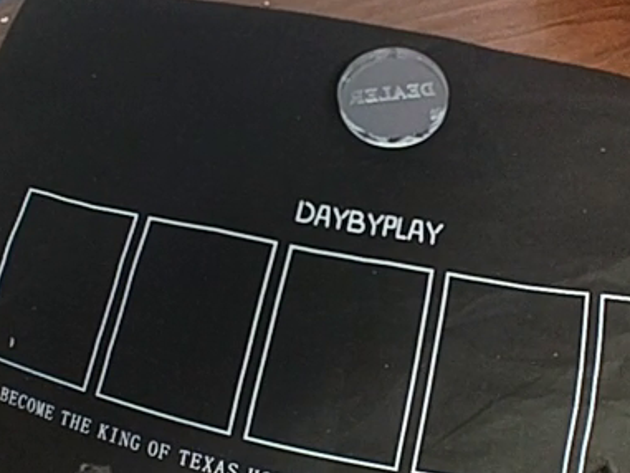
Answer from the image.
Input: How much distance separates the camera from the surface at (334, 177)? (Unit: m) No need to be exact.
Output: about 0.28 meters
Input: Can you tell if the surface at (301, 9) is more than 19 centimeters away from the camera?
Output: yes
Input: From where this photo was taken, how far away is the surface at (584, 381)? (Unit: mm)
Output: about 232 millimeters
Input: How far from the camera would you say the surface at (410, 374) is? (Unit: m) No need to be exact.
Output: about 0.24 meters
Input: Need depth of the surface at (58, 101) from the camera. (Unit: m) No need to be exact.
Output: about 0.31 meters
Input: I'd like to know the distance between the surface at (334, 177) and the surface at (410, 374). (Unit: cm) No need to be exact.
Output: about 11 centimeters
